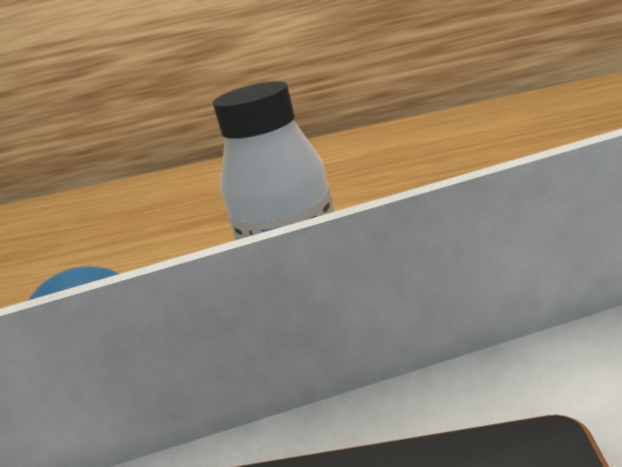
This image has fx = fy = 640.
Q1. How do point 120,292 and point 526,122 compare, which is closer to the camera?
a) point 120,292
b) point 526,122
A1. a

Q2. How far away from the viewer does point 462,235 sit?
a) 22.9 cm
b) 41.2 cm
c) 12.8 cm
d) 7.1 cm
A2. a

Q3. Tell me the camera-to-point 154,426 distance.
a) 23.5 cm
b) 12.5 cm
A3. a

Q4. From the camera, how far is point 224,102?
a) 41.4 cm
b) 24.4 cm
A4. b

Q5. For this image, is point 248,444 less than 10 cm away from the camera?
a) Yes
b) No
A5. b

